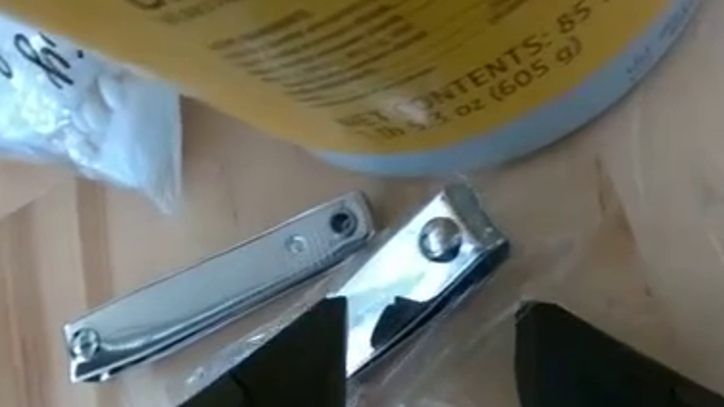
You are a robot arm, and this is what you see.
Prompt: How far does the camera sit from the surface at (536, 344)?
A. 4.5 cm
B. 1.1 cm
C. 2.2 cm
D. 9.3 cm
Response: D

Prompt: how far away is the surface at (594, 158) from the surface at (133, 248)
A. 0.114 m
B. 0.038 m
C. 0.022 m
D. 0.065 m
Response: A

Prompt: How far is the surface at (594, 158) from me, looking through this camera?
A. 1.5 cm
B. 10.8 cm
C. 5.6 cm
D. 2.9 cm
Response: B

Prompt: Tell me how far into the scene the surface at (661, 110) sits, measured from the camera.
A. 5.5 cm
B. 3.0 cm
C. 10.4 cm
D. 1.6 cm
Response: C

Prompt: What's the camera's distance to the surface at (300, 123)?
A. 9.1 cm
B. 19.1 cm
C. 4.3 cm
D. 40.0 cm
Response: A

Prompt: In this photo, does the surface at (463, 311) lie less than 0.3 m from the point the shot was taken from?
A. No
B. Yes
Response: B

